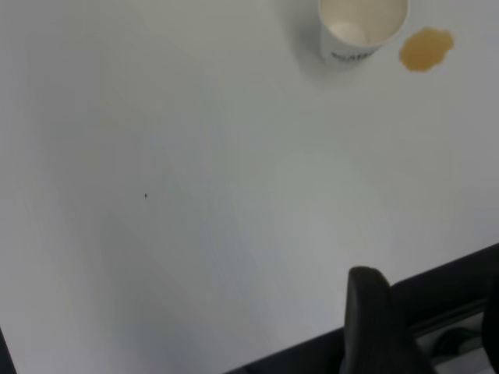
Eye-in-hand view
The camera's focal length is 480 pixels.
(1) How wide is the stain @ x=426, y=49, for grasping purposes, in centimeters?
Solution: About 4.6cm.
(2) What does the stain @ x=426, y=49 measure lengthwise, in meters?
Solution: About 0.070m.
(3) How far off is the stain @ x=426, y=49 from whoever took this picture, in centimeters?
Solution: About 58.8cm.
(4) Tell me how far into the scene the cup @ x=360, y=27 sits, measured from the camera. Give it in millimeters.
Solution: About 582mm.
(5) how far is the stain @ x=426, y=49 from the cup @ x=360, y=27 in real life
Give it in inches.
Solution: About 3.3in.
